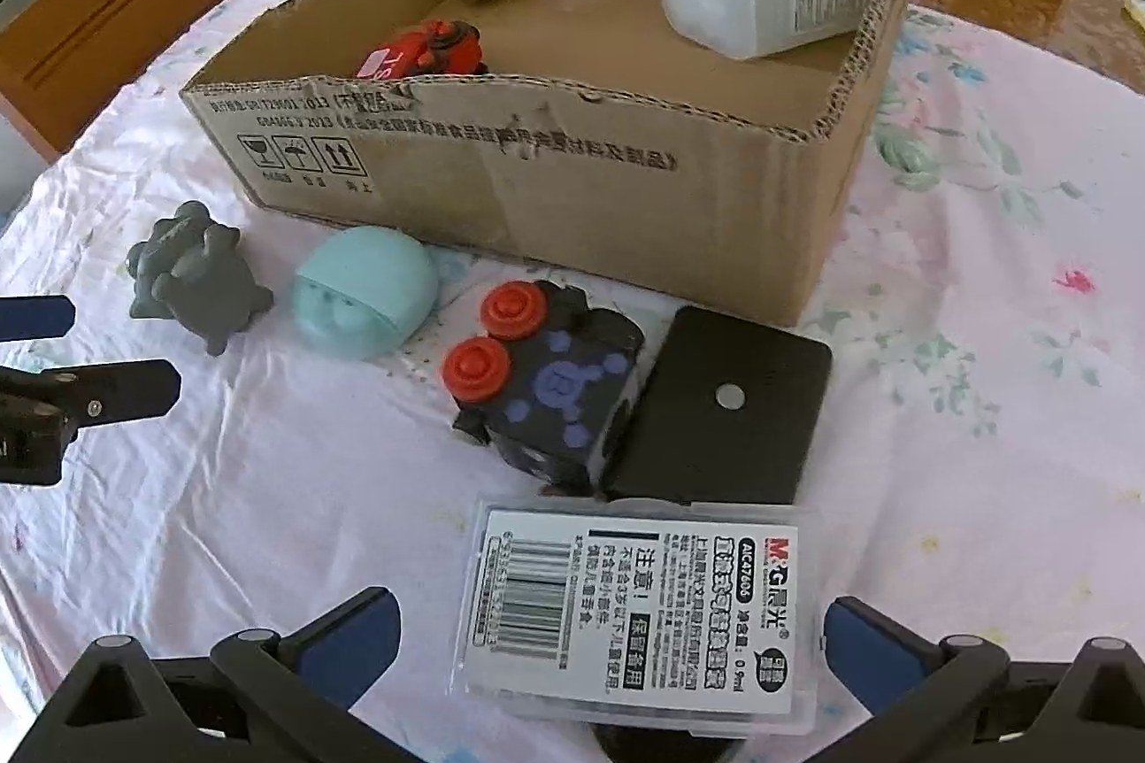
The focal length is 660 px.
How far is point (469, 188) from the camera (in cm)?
19.3
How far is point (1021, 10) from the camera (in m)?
0.287
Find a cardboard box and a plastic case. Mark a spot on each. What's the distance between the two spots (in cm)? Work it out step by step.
Cardboard box: pixel (614, 147), depth: about 15.4 cm
Plastic case: pixel (599, 611), depth: about 15.0 cm
Difference across the image: about 11.3 cm
Depth difference = 15.4 - 15.0 = 0.4 cm
Distance = sqrt(difference across the image^2 + depth difference^2) = sqrt(11.3^2 + 0.4^2) = 11.3 cm
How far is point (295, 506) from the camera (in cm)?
19.6
